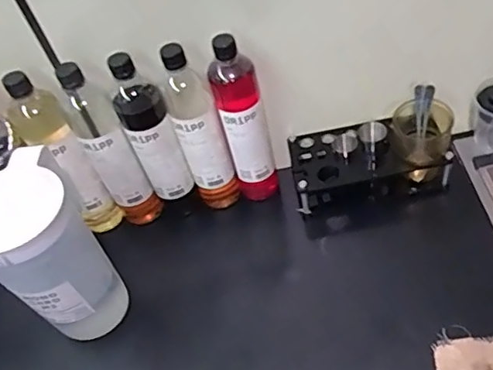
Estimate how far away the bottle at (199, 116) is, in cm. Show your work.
Endpoints: (168, 43), (224, 209)
Real span ≈ 26.4 cm
Span in pixels = √((224 - 168)² + (209 - 43)²) = 175 px
Focal length ≈ 520 px
Distance from the camera = focal length · real span / span in pixels = 520 · 26.4 / 175 = 78.4 cm
